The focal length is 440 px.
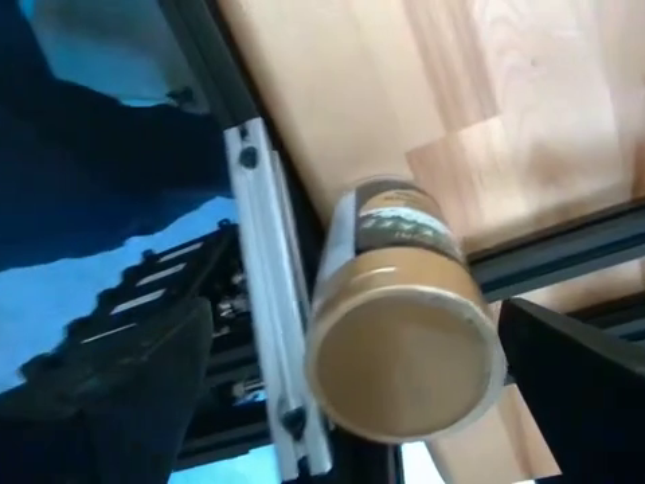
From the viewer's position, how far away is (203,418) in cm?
28.1

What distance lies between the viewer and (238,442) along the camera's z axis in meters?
0.289

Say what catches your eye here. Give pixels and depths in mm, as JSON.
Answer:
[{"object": "tan-topped jar", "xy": [398, 342], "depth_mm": 130}]

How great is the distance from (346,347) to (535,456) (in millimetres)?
229

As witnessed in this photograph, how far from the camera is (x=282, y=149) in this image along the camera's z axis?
216 millimetres

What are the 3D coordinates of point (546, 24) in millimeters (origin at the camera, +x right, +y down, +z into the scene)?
(95, -92, 184)

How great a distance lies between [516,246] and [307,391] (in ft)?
0.435

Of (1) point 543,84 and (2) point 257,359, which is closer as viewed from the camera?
(1) point 543,84

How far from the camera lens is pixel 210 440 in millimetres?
290

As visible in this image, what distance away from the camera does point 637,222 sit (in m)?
0.200

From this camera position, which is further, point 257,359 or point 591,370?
point 257,359

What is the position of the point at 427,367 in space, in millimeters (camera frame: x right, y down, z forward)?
(32, 38, 132)

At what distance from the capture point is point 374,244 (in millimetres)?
146

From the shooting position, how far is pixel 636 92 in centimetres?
19.1

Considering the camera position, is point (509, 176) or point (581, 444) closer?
point (581, 444)

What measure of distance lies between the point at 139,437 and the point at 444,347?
8.8 cm

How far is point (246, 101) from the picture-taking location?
204 mm

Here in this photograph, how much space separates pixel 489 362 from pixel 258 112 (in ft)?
0.487
